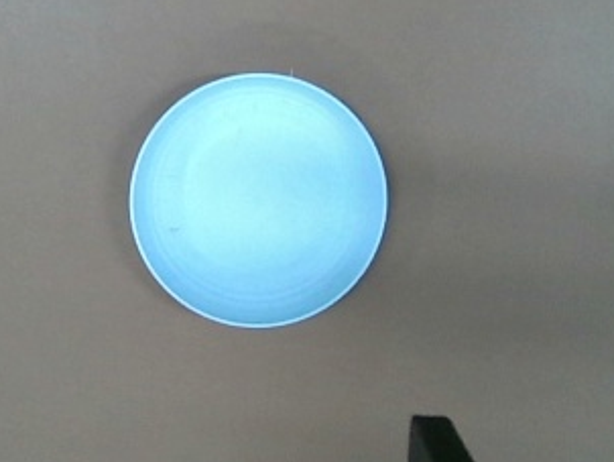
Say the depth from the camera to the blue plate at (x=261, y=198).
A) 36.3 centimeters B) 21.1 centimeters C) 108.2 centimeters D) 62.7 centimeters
D) 62.7 centimeters
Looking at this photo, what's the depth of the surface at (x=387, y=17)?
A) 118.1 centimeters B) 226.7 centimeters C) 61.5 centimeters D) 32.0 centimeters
C) 61.5 centimeters
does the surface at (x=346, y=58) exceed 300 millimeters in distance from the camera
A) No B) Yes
B) Yes
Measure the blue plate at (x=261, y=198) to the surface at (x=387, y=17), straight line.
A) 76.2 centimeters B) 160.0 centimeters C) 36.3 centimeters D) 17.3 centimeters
D) 17.3 centimeters
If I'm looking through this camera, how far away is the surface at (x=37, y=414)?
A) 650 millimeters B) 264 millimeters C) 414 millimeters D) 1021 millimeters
A) 650 millimeters
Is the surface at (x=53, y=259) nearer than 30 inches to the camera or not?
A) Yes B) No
A) Yes
